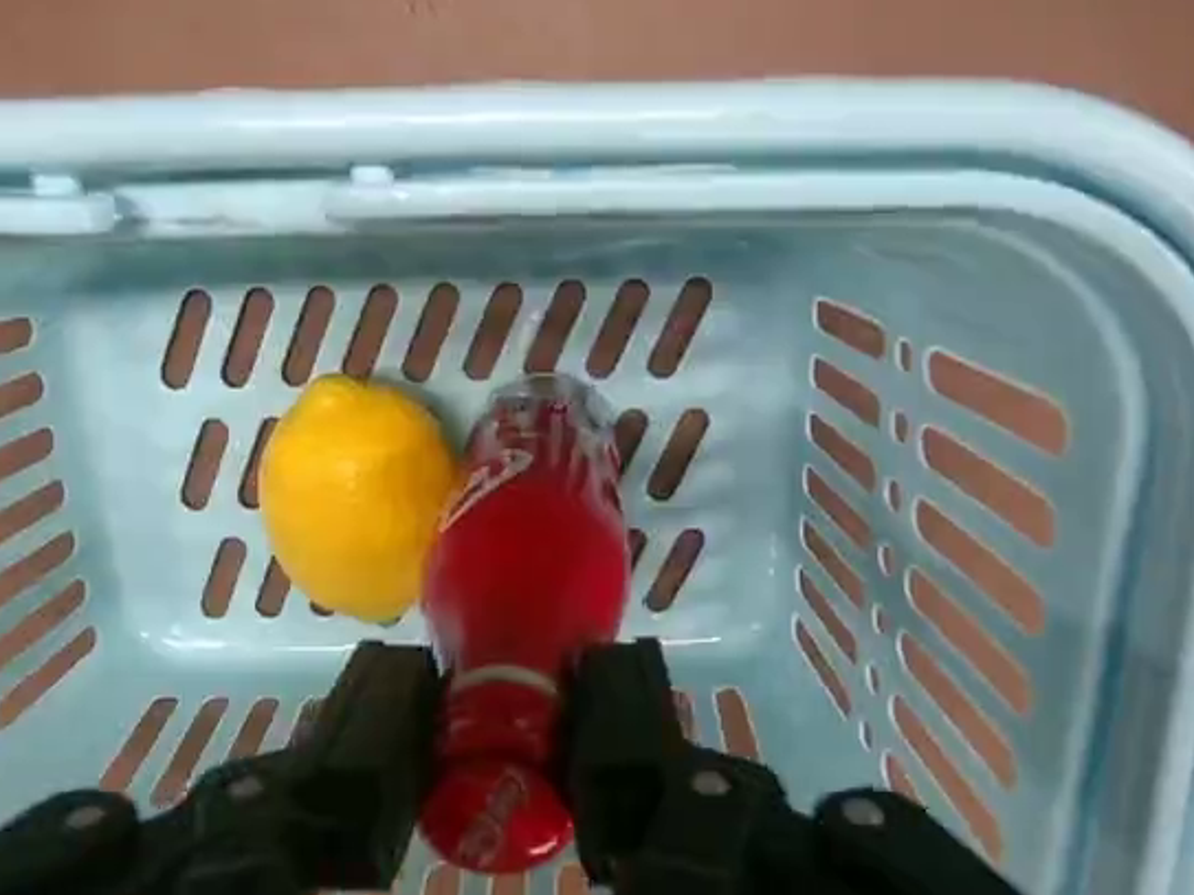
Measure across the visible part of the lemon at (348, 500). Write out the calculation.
True span ≈ 7.6 cm
Edge pixels: (312, 604), (389, 389)
Span in pixels = √((389 - 312)² + (604 - 389)²) = 228 px
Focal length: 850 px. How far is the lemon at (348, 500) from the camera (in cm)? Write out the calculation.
Depth = focal length · true span / span in pixels = 850 · 7.6 / 228 = 28.3 cm
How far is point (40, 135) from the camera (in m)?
0.112
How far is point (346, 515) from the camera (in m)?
0.261
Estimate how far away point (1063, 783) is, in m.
0.162
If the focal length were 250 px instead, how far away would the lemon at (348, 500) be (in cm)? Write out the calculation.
Depth = focal length · true span / span in pixels = 250 · 7.6 / 228 = 8.3 cm
